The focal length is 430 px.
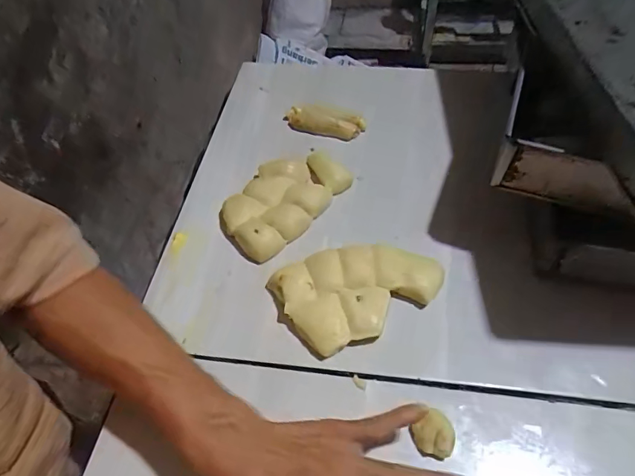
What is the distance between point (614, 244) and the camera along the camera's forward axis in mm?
381

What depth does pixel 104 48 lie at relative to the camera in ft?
2.984

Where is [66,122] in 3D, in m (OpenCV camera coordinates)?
(-0.446, -0.205, 0.749)

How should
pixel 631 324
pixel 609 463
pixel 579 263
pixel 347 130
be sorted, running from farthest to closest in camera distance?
pixel 347 130
pixel 631 324
pixel 579 263
pixel 609 463

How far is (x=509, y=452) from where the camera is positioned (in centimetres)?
36.4

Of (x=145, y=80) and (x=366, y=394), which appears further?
(x=145, y=80)

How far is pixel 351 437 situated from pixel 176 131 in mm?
1015

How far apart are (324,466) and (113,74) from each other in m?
0.974

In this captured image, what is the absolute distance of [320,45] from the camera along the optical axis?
1974 millimetres

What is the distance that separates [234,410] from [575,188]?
1.119 ft

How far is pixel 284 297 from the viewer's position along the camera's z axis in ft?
1.310

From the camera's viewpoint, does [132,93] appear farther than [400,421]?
Yes

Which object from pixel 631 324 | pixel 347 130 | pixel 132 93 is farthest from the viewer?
pixel 132 93

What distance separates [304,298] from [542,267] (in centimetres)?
23.1

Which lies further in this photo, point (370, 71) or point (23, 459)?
point (370, 71)

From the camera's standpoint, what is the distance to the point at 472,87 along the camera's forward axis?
74.3 cm

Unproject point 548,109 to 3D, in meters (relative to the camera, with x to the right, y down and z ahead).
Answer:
(0.267, -0.149, 0.509)

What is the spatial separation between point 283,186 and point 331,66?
3.387 ft

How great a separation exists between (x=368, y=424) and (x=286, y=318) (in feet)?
0.404

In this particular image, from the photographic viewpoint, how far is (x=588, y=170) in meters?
0.370

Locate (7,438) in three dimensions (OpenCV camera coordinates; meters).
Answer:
(-0.217, 0.140, 0.294)

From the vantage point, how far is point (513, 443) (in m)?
0.362

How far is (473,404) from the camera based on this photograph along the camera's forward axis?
0.362 meters
